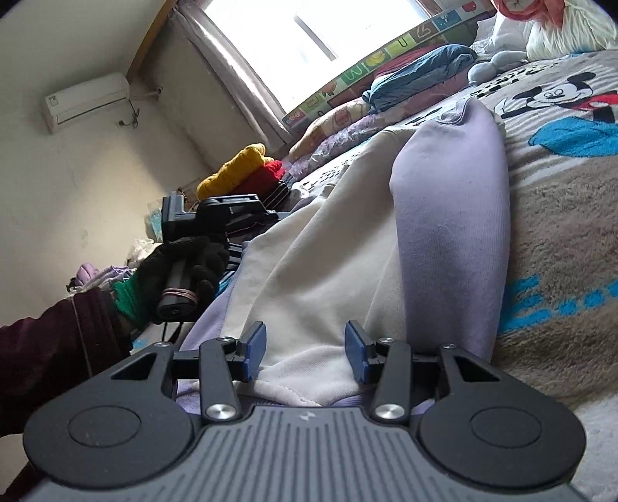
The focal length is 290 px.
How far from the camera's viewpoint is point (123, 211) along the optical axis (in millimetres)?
1796

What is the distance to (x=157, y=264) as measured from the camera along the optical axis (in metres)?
0.330

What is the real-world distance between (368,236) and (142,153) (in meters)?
2.416

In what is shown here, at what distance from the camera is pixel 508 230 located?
0.124 m

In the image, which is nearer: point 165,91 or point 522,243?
point 522,243

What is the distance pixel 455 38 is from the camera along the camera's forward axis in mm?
1058

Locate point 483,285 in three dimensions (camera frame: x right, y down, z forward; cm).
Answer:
(7.9, 1.1, 11.1)

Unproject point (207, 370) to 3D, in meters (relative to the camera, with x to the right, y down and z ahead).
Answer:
(-0.027, 0.031, 0.073)

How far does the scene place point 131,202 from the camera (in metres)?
1.850

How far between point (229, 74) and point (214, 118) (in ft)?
1.437

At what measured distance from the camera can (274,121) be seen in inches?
70.81

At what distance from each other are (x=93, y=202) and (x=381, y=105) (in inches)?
77.41

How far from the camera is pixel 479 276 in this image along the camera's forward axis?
116mm

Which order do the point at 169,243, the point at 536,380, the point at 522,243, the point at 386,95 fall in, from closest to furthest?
the point at 536,380
the point at 522,243
the point at 169,243
the point at 386,95

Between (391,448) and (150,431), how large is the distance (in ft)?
0.158

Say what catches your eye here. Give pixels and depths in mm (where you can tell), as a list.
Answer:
- sweatshirt (348, 239): 212 mm
- black glove (154, 278): 324 mm
- folded blue blanket (417, 73): 988 mm
- dark red sleeve (50, 348)
- bed (560, 216)

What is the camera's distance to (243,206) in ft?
1.183

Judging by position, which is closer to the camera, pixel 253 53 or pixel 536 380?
pixel 536 380
